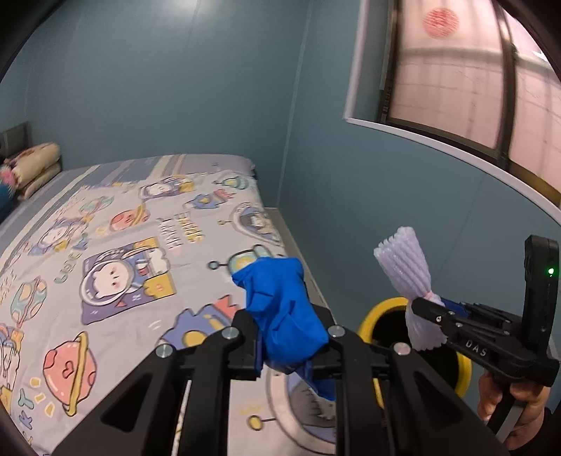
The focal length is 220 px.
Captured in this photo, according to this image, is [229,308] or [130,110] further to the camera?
[130,110]

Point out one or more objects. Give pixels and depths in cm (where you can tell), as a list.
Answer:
- cartoon space sheet (116, 267): 43.8 cm
- crumpled blue glove (282, 312): 8.4 cm
- window (473, 81)
- teal wall (368, 210): 74.0 cm
- yellow-rimmed bin (379, 314): 35.7 cm

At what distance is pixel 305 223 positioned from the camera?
52.36 inches

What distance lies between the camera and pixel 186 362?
6.5 cm

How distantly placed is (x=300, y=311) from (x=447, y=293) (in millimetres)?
542

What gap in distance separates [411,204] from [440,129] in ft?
1.13

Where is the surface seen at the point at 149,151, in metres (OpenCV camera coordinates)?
(-1.013, -0.670, 1.344)

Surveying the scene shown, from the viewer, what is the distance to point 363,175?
0.76m

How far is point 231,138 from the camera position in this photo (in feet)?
4.87

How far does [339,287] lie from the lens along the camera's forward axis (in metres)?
0.94

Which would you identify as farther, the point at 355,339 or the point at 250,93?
the point at 250,93

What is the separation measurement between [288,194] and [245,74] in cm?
99.5

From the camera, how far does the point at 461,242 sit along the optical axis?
37.9 cm

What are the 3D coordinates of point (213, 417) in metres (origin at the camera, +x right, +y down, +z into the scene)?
(-0.017, 0.046, 0.039)

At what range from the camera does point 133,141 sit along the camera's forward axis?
1254 millimetres

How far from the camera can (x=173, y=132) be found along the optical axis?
4.352 feet

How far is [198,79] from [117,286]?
4.852 feet

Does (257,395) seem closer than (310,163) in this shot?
Yes
